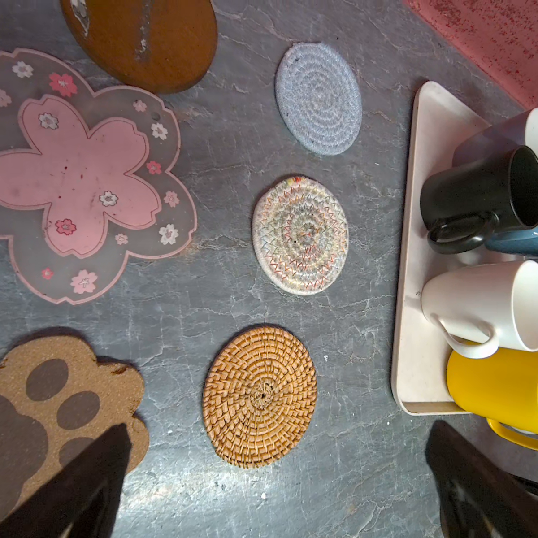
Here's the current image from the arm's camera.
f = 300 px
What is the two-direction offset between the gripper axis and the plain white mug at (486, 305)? The alignment correction needed for the plain white mug at (486, 305) in gripper coordinates is 20.2 cm right and 7.4 cm down.
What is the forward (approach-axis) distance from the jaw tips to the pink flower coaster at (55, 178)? I'd say 14.4 cm.
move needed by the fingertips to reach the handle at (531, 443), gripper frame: The fingertips need to go 29.7 cm right, 24.2 cm down and 16.4 cm forward.
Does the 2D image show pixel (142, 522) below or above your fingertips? Pixel (142, 522) appears below the fingertips in the 2D image.
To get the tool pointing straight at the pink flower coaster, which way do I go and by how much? Shift it 14.4 cm left and 4.7 cm up.
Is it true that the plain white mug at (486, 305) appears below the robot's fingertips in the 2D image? No.
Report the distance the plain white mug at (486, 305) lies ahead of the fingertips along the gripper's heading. Looks like 18.0 cm.
